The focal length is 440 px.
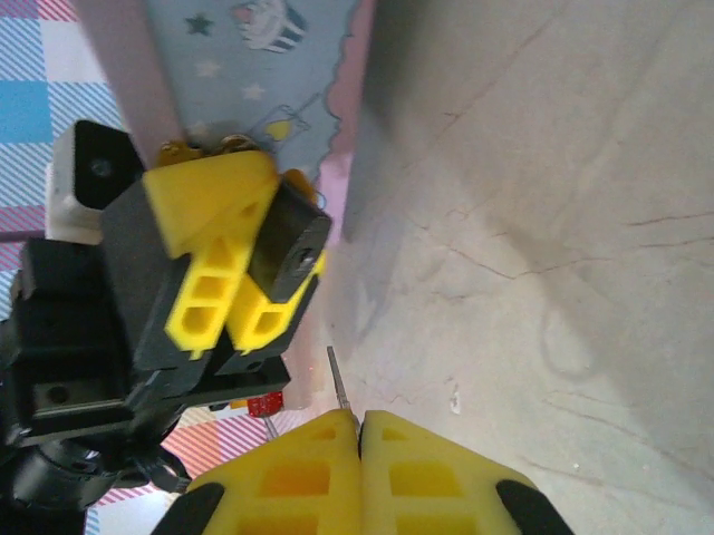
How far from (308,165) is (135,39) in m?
0.068

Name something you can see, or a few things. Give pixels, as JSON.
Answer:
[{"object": "key", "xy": [340, 382]}]

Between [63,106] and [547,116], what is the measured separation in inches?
28.56

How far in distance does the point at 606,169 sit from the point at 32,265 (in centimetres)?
16.9

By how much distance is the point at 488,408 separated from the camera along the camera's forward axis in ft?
0.432

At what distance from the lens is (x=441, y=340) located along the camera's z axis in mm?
153

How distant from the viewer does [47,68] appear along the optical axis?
2.029 ft

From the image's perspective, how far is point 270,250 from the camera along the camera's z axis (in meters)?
0.131

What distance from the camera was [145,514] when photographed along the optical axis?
2.078ft

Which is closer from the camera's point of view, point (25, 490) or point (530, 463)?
point (530, 463)

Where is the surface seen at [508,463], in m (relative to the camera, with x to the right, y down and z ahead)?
(0.045, 0.056, 0.125)

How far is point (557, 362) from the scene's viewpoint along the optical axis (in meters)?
0.103

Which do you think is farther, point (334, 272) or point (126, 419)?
point (334, 272)

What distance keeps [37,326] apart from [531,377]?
148 mm

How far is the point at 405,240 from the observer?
0.170m

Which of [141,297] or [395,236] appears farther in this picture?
[395,236]

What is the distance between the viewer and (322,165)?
162 mm

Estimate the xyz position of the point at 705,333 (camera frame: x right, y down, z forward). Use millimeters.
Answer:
(59, 11, 72)
